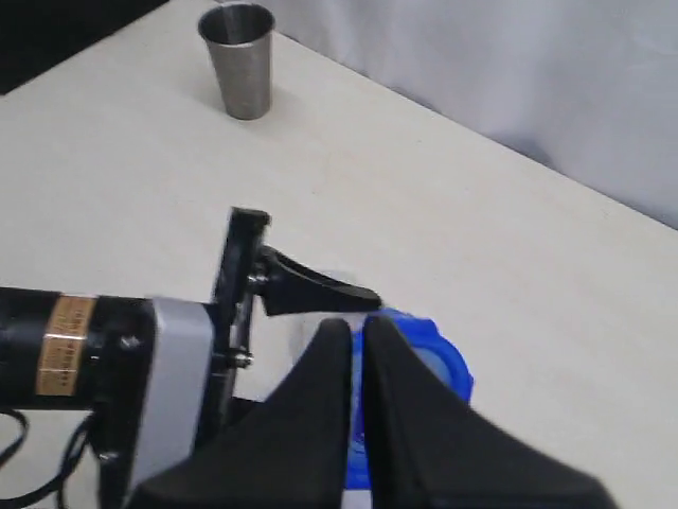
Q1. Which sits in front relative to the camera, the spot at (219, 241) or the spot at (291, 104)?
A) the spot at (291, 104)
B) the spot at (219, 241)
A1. B

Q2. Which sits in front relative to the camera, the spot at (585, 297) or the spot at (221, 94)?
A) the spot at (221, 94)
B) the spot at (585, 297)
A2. B

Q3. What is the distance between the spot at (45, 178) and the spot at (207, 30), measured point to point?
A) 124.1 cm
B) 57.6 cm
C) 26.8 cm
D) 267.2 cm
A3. C

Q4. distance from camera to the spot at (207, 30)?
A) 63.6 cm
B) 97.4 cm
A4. A

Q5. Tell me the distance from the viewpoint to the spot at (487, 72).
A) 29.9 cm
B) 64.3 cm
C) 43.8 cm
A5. B

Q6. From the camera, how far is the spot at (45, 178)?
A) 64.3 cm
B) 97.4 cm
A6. A

